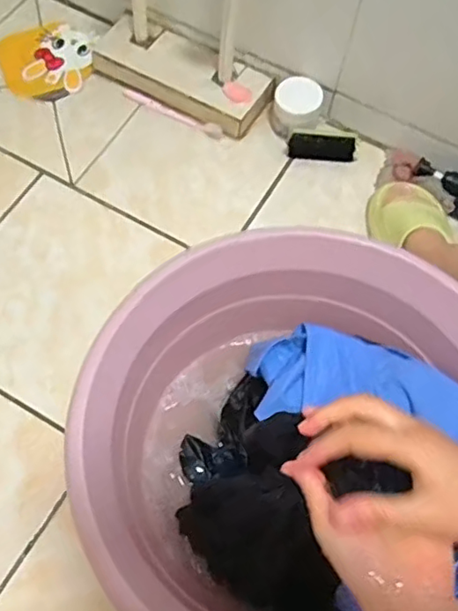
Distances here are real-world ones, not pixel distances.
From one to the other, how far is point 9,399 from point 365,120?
2.171ft

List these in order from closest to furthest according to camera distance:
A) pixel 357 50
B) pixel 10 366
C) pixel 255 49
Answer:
pixel 10 366 → pixel 357 50 → pixel 255 49

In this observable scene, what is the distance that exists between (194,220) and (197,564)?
47.6cm

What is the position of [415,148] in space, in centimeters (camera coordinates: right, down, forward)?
(28.0, -23.4, 93.1)

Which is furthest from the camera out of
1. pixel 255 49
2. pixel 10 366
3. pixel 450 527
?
pixel 255 49

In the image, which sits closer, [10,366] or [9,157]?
[10,366]

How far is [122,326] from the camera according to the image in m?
0.599

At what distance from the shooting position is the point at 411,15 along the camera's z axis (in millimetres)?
803

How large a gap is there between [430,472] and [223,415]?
0.376 metres

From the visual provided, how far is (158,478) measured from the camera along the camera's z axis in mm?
667

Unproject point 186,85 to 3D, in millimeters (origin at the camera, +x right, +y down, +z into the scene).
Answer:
(-68, -340, 954)

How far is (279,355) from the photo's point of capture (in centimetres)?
70.5

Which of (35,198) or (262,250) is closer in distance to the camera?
(262,250)

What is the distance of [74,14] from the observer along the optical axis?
1.050 metres

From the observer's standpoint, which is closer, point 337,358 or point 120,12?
point 337,358

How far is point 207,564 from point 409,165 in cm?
64.5

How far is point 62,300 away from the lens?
2.627ft

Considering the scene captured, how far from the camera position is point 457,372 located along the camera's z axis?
25.76 inches

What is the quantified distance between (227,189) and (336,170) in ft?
0.591

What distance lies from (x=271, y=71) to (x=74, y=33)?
34.9cm

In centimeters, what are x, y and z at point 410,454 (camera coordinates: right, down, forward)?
(11.6, 9.6, 37.9)

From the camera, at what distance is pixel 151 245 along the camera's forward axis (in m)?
0.857

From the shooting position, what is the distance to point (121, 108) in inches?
37.89
